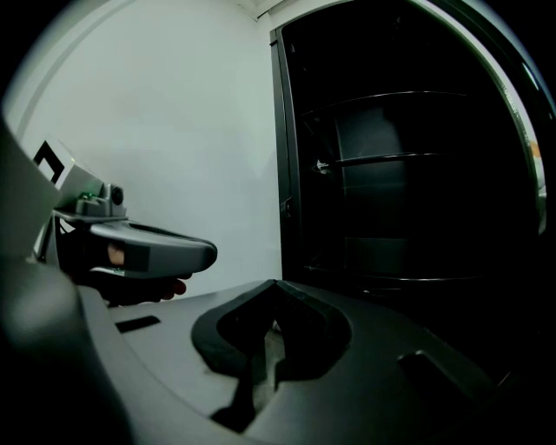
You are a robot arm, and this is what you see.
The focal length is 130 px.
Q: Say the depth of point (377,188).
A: Close to 340 millimeters.
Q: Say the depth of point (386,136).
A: Close to 304 millimeters.
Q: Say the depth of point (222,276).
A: Close to 453 millimeters.
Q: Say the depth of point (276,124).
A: Close to 176 millimeters.
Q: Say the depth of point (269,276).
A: Close to 572 millimeters.
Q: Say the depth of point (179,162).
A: Close to 345 millimeters.
